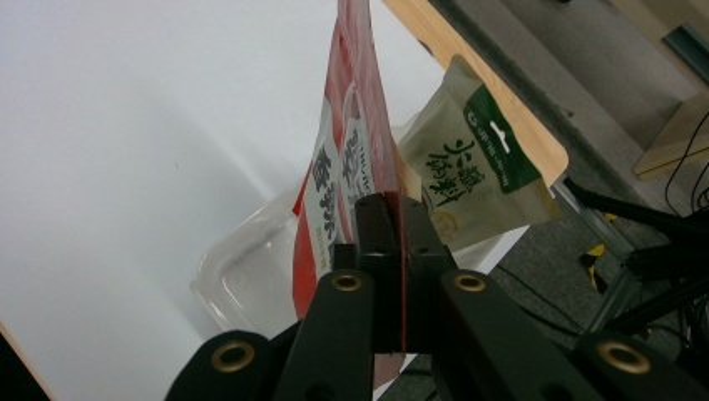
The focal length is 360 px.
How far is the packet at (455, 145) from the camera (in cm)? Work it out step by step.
True size ~ 12.1 cm
Edges: (429, 100), (504, 230)
Size in pixels = sqrt((504 - 429)**2 + (230 - 100)**2) = 150 px
Depth = focal length * true size / size in pixels = 360 * 12.1 / 150 = 29.0 cm
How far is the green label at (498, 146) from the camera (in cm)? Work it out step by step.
True size ~ 7.0 cm
Edges: (469, 99), (522, 184)
Size in pixels = sqrt((522 - 469)**2 + (184 - 99)**2) = 100 px
Depth = focal length * true size / size in pixels = 360 * 7.0 / 100 = 25.2 cm
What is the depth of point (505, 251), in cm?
39.0
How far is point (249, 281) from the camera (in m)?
0.319
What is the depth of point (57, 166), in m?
0.306
